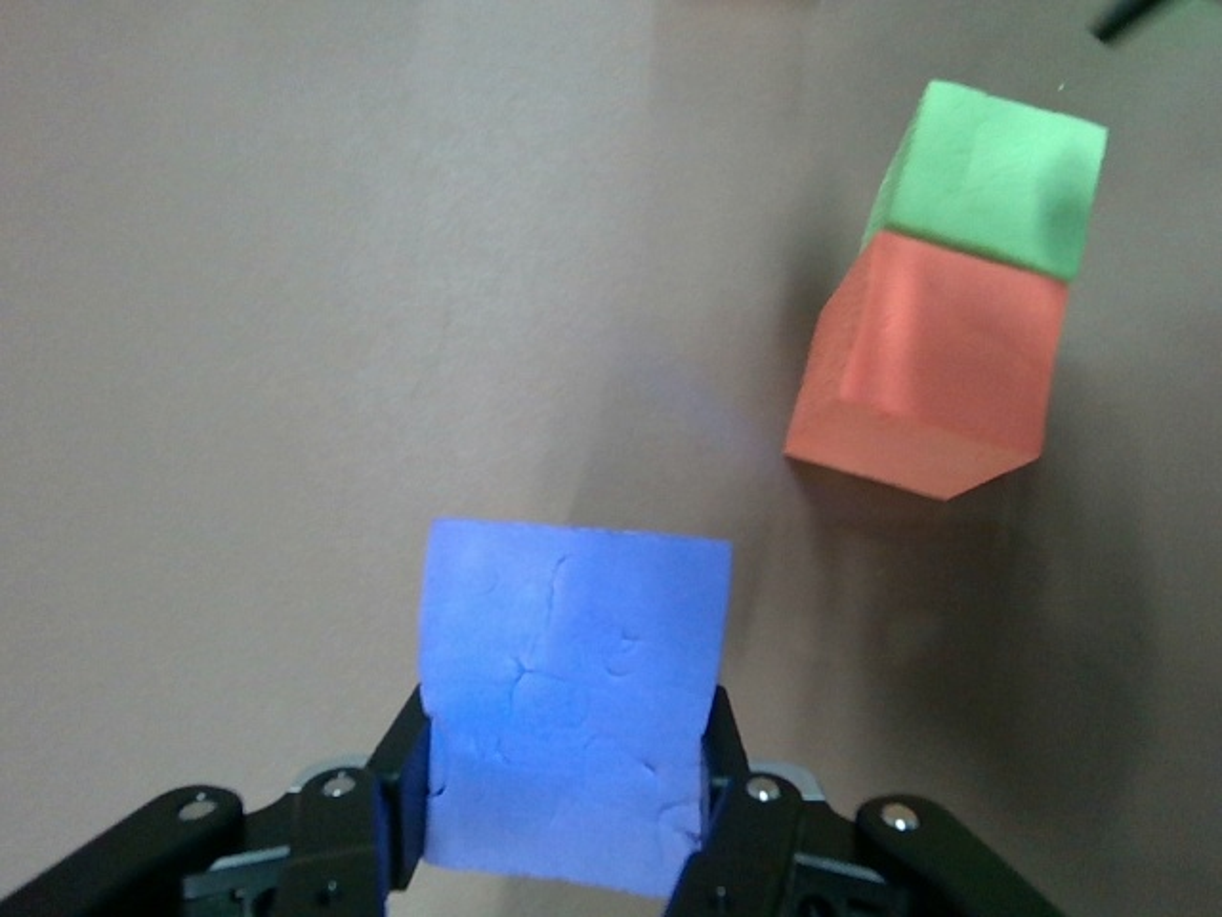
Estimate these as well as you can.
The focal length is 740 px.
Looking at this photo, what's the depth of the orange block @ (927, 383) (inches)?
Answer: The depth is 8.5 in.
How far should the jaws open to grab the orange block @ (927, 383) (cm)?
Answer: It's about 7.8 cm across.
